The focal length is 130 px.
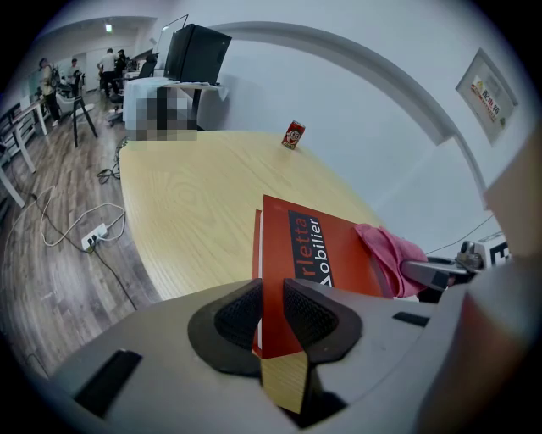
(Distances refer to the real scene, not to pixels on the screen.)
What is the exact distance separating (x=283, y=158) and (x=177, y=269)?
1.139 feet

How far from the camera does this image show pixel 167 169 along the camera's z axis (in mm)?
168

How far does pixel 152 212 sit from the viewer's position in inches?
4.94

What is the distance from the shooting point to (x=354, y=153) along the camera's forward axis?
0.814 meters

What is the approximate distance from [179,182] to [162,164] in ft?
0.201

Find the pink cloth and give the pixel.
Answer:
[390,253]

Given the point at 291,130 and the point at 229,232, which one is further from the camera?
the point at 291,130

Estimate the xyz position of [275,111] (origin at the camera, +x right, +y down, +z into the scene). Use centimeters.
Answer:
(3.3, -93.7, 94.8)

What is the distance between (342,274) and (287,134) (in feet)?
1.404

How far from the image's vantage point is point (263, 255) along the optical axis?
0.119 meters

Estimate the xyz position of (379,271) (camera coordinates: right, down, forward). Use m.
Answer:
(0.186, 0.095, 0.172)

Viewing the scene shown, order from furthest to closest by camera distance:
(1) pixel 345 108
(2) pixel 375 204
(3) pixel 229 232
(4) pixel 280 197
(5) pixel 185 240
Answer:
(2) pixel 375 204 → (1) pixel 345 108 → (4) pixel 280 197 → (3) pixel 229 232 → (5) pixel 185 240

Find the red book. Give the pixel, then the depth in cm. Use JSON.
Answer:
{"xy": [326, 250], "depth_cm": 15.6}

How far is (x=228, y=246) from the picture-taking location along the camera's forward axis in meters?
0.146

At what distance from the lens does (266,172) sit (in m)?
0.268

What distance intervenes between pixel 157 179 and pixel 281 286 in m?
0.223

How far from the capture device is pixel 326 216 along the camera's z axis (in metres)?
0.200

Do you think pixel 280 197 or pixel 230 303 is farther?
pixel 280 197

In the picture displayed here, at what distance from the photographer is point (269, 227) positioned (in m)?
0.141
